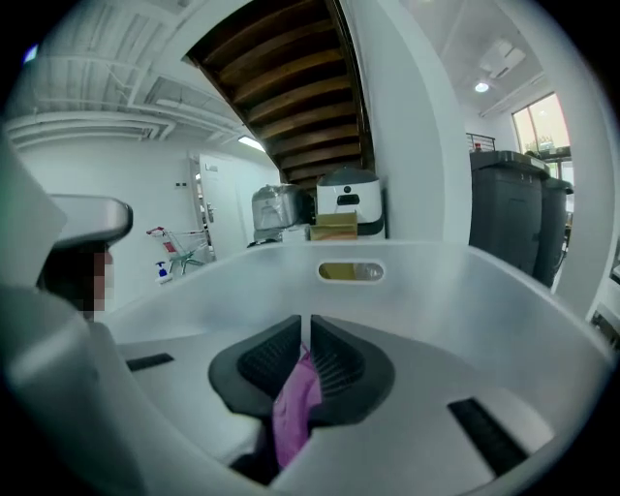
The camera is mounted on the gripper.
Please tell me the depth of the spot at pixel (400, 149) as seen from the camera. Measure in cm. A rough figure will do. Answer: 62 cm.
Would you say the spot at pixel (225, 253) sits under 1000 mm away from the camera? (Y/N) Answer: N.
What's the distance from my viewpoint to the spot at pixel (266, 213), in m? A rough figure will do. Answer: 1.38 m.
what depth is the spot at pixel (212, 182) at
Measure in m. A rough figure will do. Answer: 2.23 m.
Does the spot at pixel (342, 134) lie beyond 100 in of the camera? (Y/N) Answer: N.
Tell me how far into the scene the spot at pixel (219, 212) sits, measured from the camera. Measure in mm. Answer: 2418 mm.
